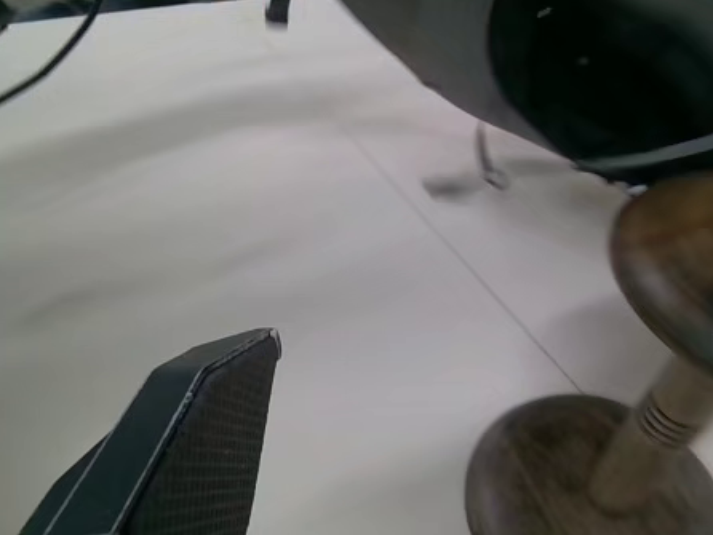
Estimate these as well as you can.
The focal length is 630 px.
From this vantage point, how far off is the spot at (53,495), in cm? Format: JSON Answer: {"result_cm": 6.3}
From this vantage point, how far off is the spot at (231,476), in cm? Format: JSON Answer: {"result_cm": 8.0}
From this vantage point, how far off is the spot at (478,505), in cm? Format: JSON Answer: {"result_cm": 30.8}
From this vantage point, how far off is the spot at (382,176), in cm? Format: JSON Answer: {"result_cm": 52.2}
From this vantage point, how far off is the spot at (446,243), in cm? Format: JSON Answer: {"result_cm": 46.3}
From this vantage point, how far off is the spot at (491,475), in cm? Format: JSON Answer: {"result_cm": 32.0}
